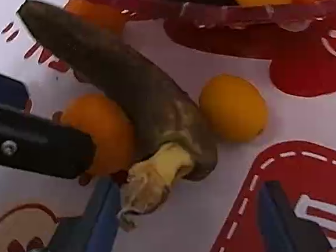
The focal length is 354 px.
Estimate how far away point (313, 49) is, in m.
0.22
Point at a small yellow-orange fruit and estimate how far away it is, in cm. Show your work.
Position in the image: (233, 107)
Opposite edges: (215, 76), (253, 139)
Apparent size = sqrt((253 - 215)^2 + (139 - 76)^2) = 74 px
Physical size: about 3.6 cm
Depth = focal length * physical size / apparent size = 354 * 3.6 / 74 = 17.2 cm
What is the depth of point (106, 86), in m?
0.17
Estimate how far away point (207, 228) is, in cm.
15.6
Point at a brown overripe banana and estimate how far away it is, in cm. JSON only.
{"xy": [124, 69], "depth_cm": 17.0}
